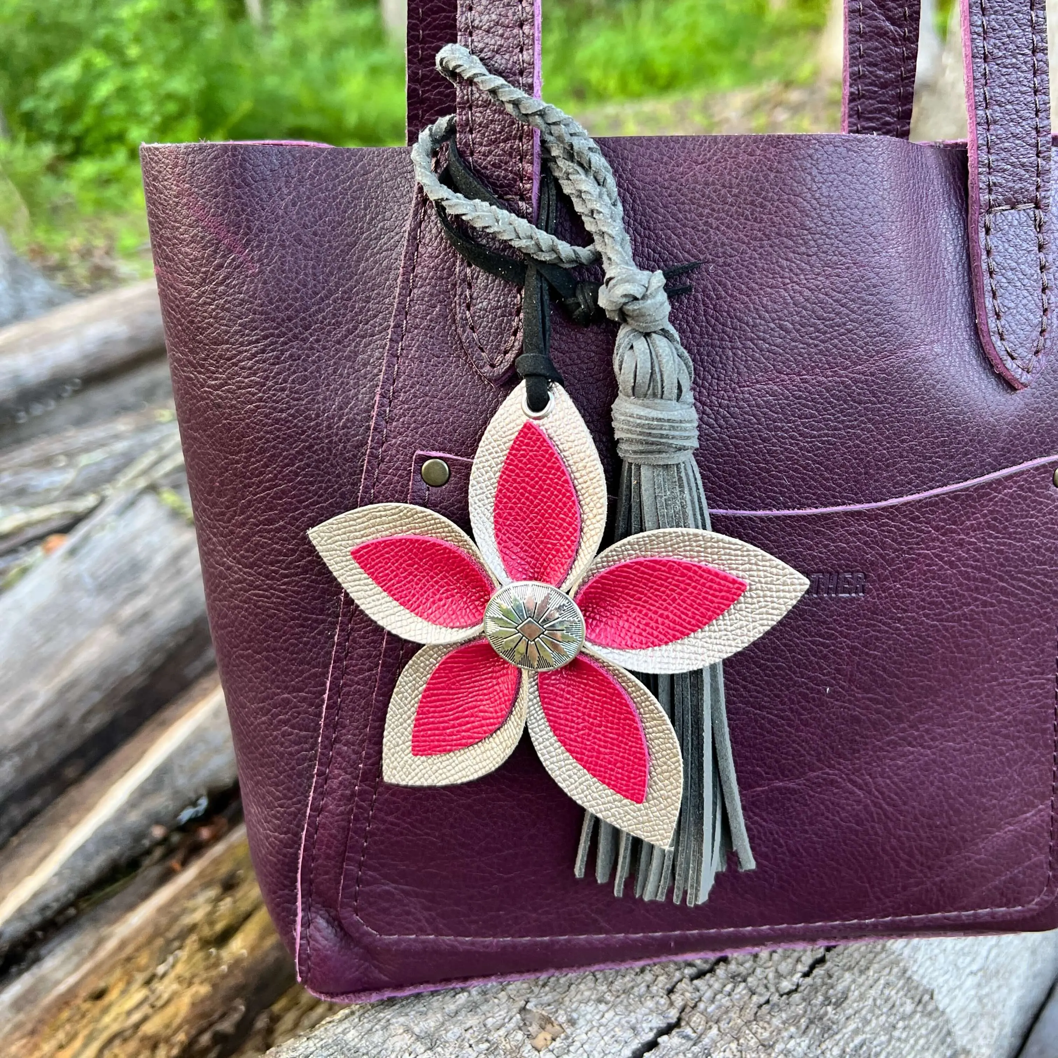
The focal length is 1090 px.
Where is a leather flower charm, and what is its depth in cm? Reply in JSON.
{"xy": [546, 623], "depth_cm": 26.6}
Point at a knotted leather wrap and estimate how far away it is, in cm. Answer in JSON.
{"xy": [650, 371], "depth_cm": 26.0}
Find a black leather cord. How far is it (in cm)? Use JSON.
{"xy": [532, 278], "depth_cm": 26.4}
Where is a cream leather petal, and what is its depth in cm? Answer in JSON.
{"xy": [731, 622], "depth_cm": 26.7}
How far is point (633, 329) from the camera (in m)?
0.26
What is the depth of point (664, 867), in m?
0.28
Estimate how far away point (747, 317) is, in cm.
27.9
